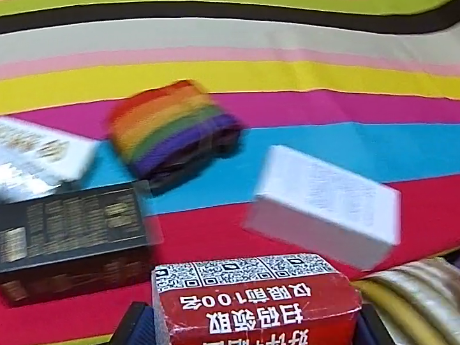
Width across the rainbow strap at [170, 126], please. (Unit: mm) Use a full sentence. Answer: The real-world width of the rainbow strap at [170, 126] is close to 69 mm.
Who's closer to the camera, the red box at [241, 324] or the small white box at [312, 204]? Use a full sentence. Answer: For the red box at [241, 324] versus the small white box at [312, 204], closer to the camera is the red box.
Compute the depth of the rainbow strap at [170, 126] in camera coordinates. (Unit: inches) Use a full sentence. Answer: The rainbow strap at [170, 126] lies at roughly 8.8 in from the camera.
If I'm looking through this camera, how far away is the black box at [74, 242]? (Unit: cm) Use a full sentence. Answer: The black box at [74, 242] lies at roughly 16.1 cm from the camera.
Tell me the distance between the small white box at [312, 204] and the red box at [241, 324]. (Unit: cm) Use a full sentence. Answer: The 3D distance between the small white box at [312, 204] and the red box at [241, 324] comes to 12.2 cm.
